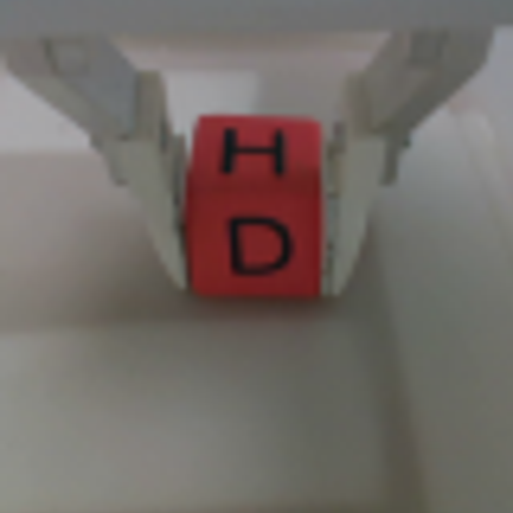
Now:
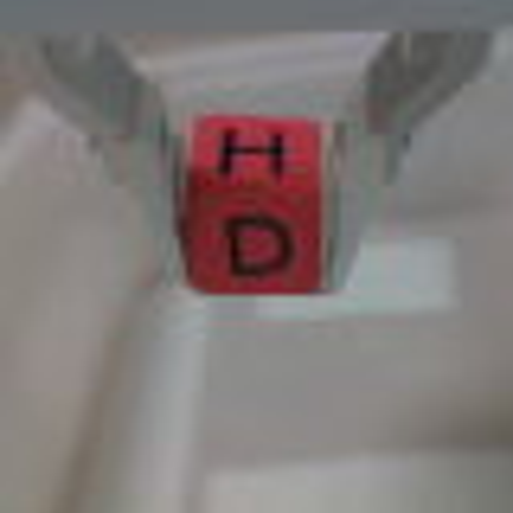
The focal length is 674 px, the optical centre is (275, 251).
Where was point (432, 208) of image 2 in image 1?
[243, 34]
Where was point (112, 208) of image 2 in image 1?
out of view
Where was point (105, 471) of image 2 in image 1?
out of view
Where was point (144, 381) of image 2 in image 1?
out of view
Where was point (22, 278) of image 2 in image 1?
out of view
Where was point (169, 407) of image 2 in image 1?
out of view
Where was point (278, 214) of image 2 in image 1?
moved
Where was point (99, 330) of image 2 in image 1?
out of view
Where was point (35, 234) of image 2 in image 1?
out of view
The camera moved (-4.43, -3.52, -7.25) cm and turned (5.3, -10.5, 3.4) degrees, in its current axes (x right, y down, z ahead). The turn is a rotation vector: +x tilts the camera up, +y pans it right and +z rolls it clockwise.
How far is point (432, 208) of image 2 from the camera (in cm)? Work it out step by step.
In image 1: (243, 34)
Lens distortion: small
Corrected for the turn = (243, 34) rotated by (-5.3, 10.5, -3.4) degrees = (356, 99)
Parallax in y = 99 - 208 = -109 px
Pixels from centre = 99 - 251 = -152 px
Depth = (focal length * move down - pixels from centre * move ahead) / parallax = (674 * (-3.52) - (-152) * (-7.25)) / (-109) = (-2372.48 - 1102) / (-109) = -3474.48 / (-109) = 31.9 cm
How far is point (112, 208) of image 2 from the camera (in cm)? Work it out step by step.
In image 1: out of view, so can't triangulate
Depth ~ 32.7 cm
